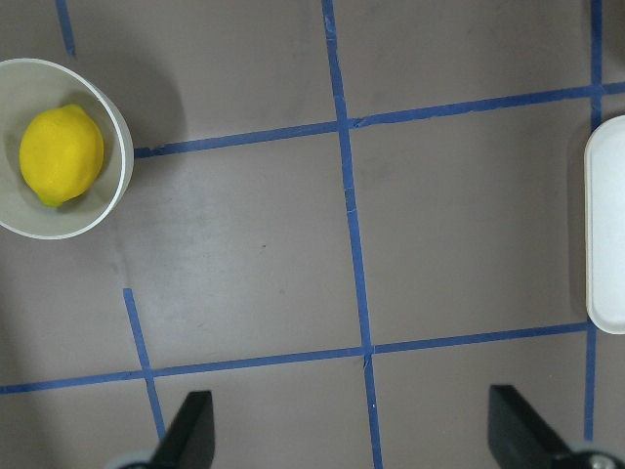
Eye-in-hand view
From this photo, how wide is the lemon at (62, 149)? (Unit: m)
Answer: 0.074 m.
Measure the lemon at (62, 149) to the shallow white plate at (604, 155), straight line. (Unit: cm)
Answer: 49.3 cm.
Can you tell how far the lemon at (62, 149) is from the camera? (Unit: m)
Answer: 0.386 m.
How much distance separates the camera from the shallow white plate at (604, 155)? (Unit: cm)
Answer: 43.1 cm.
